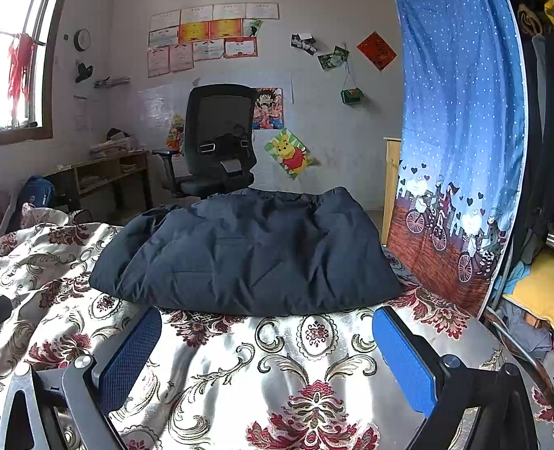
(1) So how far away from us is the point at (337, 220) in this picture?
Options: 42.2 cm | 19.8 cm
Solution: 42.2 cm
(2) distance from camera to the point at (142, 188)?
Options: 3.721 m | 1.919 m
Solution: 1.919 m
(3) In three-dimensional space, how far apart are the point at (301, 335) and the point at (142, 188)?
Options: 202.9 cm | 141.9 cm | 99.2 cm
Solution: 202.9 cm
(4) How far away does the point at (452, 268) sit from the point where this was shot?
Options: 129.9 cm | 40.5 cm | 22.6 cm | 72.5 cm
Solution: 72.5 cm
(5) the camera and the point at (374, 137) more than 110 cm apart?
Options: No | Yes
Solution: Yes
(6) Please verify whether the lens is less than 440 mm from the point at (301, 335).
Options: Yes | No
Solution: Yes
